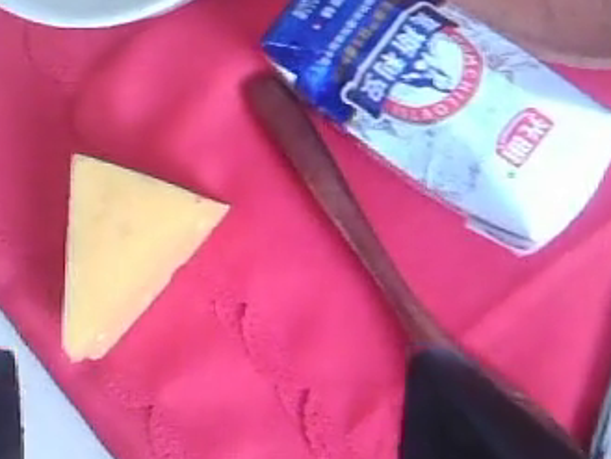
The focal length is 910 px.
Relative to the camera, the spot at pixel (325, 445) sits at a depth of 31.1 centimetres.
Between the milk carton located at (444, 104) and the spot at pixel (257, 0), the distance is 9.7 centimetres.
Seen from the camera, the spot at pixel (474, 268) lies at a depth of 31.0 centimetres.
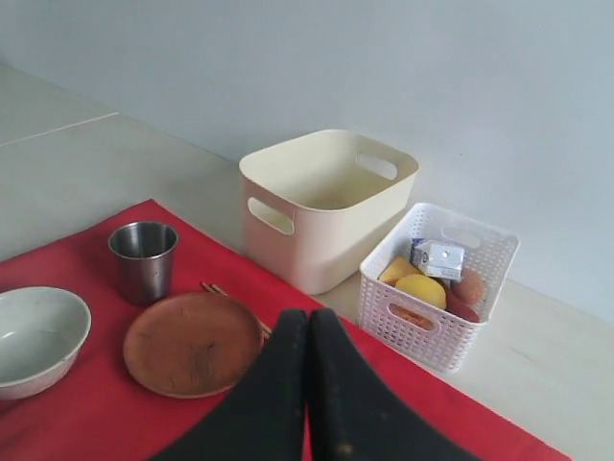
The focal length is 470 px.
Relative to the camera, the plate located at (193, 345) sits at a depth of 52.6 centimetres.
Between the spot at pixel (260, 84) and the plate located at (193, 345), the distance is 48.7 centimetres.
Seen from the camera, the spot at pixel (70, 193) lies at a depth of 79.4 centimetres.
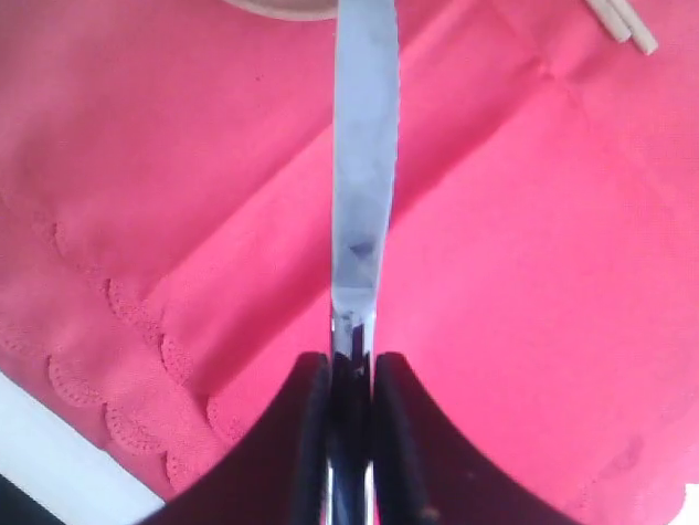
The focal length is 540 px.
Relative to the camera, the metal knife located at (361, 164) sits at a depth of 9.2 centimetres.
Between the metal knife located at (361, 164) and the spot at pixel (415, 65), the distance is 18.5 centimetres.
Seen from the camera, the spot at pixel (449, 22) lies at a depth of 25.5 centimetres.
